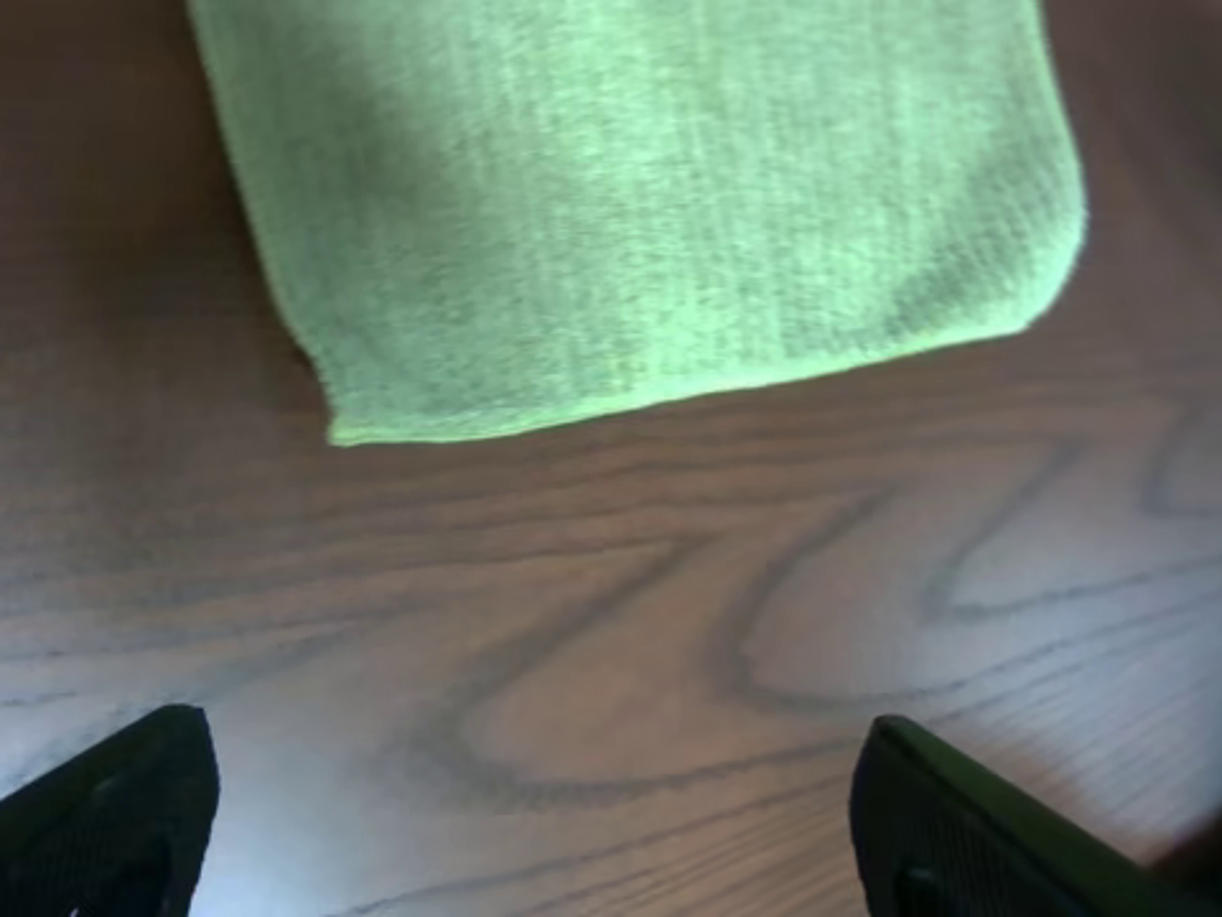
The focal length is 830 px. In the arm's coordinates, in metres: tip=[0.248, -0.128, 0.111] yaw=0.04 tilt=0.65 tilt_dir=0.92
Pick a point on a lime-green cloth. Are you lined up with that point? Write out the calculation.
Lime-green cloth: at (614, 205)
Going straight down, the gripper lands at: (307, 607)
Offset right in the picture ~ 0.081 m
Offset up in the picture ~ 0.110 m
Picture right, in the arm's axes = (cos(yaw), sin(yaw)) = (cos(0.04), sin(0.04)) = (0.999, 0.040)
Picture up, in the arm's axes = (-sin(yaw), cos(yaw)) = (-0.040, 0.999)
Move = offset right * picture right + offset up * picture up = 0.081 * (0.999, 0.040) + 0.110 * (-0.040, 0.999) = (0.077, 0.113) m
New position = tip + move = (0.248, -0.128) + (0.077, 0.113) = (0.325, -0.015) m
Distance to move = sqrt(0.077**2 + 0.113**2) = 0.137 m
Lined up (within 0.02 m)? 0.137 >= 0.02, so no
